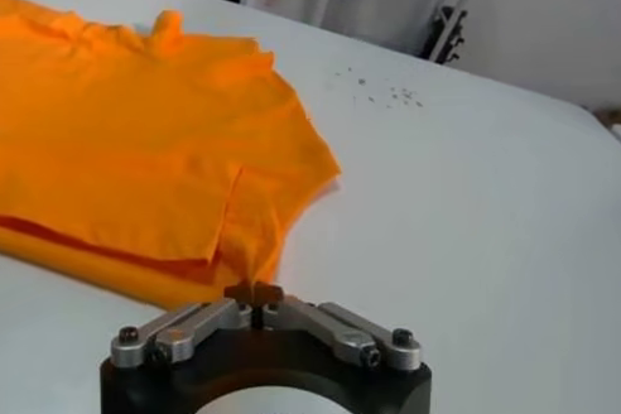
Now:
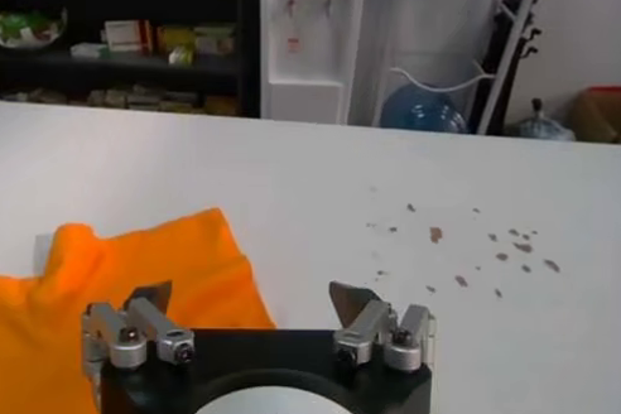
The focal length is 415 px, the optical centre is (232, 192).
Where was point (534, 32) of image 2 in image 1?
[459, 40]
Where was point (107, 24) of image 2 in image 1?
out of view
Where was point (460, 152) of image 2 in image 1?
[386, 56]
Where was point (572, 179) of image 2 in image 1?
[444, 81]
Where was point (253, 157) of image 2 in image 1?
[256, 26]
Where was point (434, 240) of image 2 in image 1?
[362, 84]
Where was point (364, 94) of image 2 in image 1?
hidden
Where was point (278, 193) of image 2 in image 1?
[273, 46]
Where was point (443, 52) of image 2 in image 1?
[388, 43]
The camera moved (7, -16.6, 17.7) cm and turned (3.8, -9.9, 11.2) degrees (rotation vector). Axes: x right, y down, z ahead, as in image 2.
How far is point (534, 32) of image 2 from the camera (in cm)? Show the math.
Match in image 1: (459, 40)
Lens distortion: small
Corrected for the turn = (459, 40) rotated by (-3.8, 9.9, -11.2) degrees = (518, 4)
Shift in y = 4 − 32 = -28 px
Pixels from centre = 4 − 192 = -188 px
Depth = (focal length × move down − pixels from centre × move ahead) ÷ shift = (415 × (-16.6) − (-188) × 17.7) ÷ (-28) = (-6889 − (-3327.6)) ÷ (-28) = -3561.4 ÷ (-28) = 127.2 cm
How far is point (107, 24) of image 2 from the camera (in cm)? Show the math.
Match in image 1: out of view, so can't triangulate
Depth ≈ 165.7 cm
